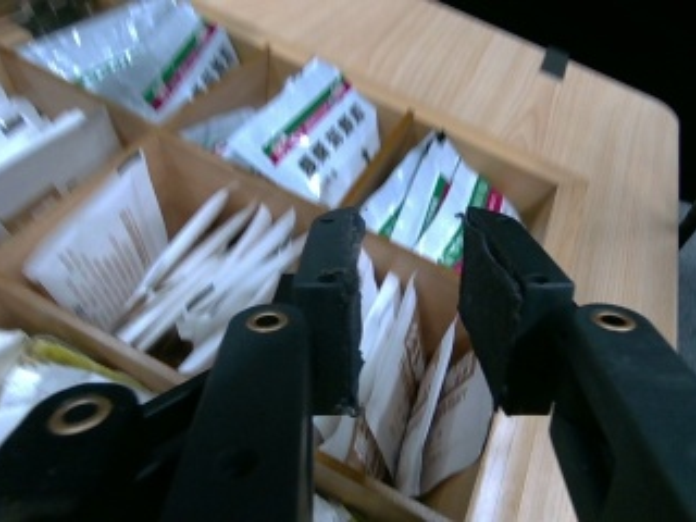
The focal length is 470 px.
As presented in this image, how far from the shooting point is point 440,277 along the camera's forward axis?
0.154 metres

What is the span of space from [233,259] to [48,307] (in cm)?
4.9

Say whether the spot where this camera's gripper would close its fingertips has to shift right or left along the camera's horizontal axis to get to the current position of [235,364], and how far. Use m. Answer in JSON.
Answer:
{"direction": "left", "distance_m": 0.033}

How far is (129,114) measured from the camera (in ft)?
0.555

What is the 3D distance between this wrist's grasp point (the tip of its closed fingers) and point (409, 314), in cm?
4.5

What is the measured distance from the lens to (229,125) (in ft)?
0.653

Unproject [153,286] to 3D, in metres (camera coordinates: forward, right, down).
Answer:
(0.145, -0.058, 0.008)

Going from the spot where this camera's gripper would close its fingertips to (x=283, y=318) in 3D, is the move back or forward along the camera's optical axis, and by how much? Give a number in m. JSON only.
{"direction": "back", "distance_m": 0.033}

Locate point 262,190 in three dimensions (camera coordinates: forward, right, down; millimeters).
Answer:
(162, -29, -24)

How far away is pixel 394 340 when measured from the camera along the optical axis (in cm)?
14.5

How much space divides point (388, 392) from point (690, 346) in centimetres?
126.1

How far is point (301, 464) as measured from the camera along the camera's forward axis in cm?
5.2

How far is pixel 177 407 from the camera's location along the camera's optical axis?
70 mm

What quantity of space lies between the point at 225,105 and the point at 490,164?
0.371ft

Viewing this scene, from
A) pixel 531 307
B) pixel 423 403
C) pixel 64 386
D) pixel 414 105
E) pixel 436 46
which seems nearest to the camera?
pixel 531 307

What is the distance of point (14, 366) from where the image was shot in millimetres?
120

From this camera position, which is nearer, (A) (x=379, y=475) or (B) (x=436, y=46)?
(A) (x=379, y=475)

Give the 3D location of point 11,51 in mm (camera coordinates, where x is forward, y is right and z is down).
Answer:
(178, -121, -76)

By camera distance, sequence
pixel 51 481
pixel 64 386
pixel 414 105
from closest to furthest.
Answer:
pixel 51 481 < pixel 64 386 < pixel 414 105

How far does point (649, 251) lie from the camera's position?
0.282 meters

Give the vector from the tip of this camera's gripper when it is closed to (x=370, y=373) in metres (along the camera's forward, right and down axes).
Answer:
(0.024, -0.011, 0.030)

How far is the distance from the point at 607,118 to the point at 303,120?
29.4cm

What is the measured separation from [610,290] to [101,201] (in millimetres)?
252

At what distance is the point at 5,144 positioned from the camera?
0.559ft

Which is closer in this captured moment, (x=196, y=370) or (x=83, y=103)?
(x=196, y=370)

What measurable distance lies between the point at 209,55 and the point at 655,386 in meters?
0.201

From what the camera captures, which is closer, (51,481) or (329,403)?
(51,481)
